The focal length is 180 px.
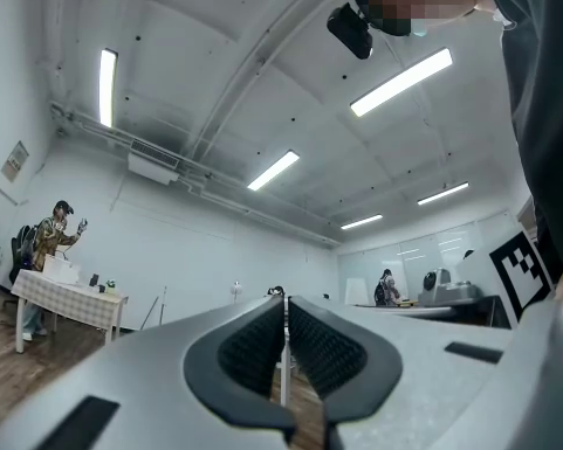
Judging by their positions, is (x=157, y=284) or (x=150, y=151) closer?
(x=150, y=151)

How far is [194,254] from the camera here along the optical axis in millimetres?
3454

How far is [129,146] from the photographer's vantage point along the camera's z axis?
7.808ft

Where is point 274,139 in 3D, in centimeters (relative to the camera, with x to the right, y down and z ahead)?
(-14.0, -161.7, 310.8)

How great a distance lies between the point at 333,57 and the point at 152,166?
10.933 ft

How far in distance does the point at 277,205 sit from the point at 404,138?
3609 mm

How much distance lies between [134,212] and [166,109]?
1984 mm

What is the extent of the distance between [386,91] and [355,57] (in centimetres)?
81.6

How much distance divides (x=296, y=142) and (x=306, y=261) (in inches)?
143.39

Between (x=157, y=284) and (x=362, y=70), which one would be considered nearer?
(x=362, y=70)

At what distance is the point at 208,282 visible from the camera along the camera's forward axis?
3.488 m

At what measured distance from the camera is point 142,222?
2900 mm

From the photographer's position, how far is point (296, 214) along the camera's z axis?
18.098ft

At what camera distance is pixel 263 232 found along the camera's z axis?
4745mm

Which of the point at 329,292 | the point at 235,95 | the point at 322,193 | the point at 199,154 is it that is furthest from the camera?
the point at 329,292

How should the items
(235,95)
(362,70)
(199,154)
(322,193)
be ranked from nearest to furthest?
(362,70)
(235,95)
(199,154)
(322,193)

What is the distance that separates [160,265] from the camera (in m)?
2.970

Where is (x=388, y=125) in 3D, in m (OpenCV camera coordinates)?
(1.947, -1.800, 2.623)

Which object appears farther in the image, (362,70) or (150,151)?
(150,151)

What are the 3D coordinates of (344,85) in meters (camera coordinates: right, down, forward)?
(0.918, -2.025, 2.040)

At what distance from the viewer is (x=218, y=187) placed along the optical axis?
4008 mm

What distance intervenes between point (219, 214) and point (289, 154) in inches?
95.18

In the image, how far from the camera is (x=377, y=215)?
4281mm
